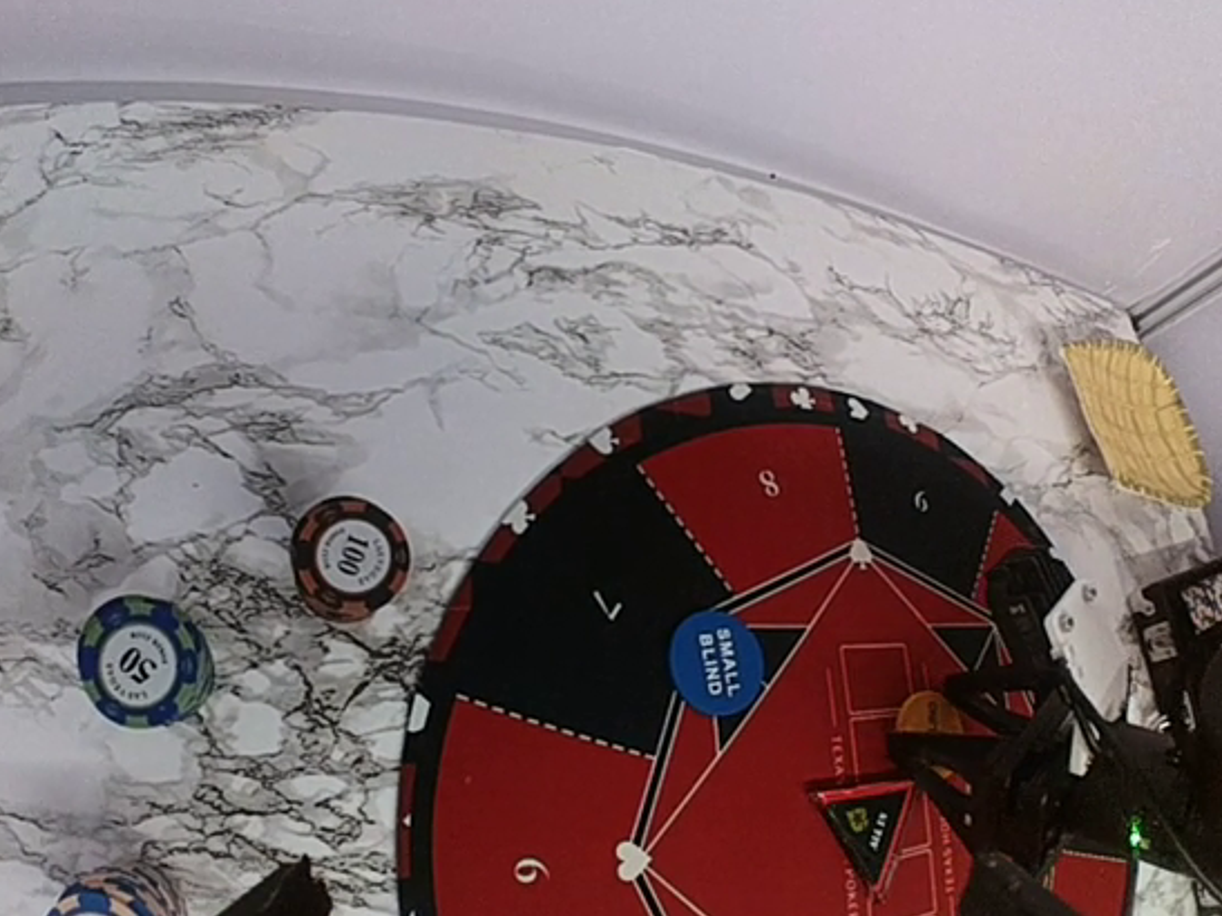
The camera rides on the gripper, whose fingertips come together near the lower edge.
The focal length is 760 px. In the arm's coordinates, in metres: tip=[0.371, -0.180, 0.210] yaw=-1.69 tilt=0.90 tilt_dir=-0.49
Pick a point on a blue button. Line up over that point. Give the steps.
Blue button: pixel (718, 662)
Spot straight below the gripper: (429, 846)
Offset right in the picture ≈ 0.126 m
Offset up in the picture ≈ 0.083 m
Picture right, in the arm's axes = (cos(yaw), sin(yaw)) = (cos(-1.69), sin(-1.69)) = (-0.119, -0.993)
Picture up, in the arm's axes = (-sin(yaw), cos(yaw)) = (0.993, -0.119)
Move = offset right × picture right + offset up × picture up = 0.126 × (-0.119, -0.993) + 0.083 × (0.993, -0.119) = (0.067, -0.135) m
New position = tip + move = (0.371, -0.180) + (0.067, -0.135) = (0.438, -0.315) m
Length of the move = √(0.067² + (-0.135)²) = 0.151 m
Lined up to begin with (within 0.02 m)? 0.151 ≥ 0.02, so no
